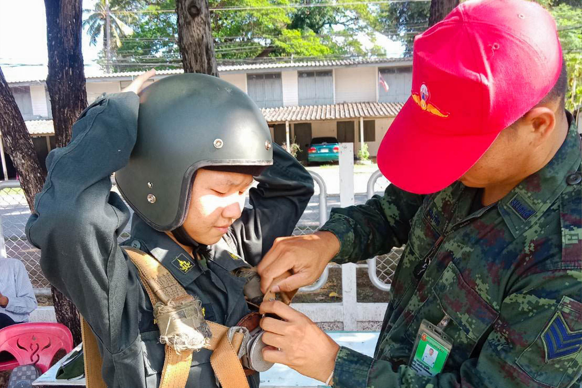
### Set the gripper width for the id badge on lanyard: how wide is it?
2.4 inches wide.

### How long is the id badge on lanyard?
It's 4.2 inches long.

### Looking at the picture, what's the actual width of the uniform pocket near <459, 315>?
Just about 5.6 inches.

### the dark green helmet how wide
That'd be about 10.1 inches.

